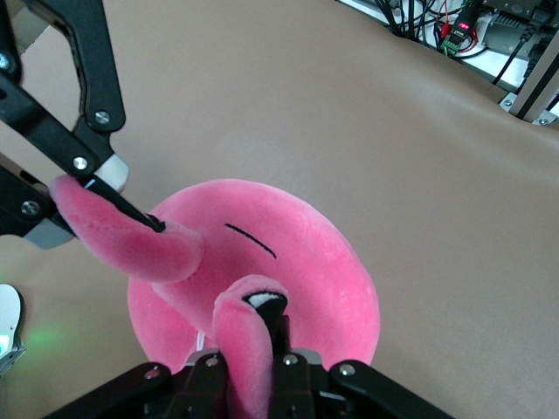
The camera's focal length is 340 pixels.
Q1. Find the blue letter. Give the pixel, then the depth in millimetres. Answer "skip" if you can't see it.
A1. skip

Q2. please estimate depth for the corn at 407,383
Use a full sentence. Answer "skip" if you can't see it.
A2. skip

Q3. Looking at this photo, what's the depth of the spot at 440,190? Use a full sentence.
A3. The distance from the camera to the spot at 440,190 is 551 millimeters.

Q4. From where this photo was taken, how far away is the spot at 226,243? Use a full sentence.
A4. The range from the camera to the spot at 226,243 is 184 millimeters.

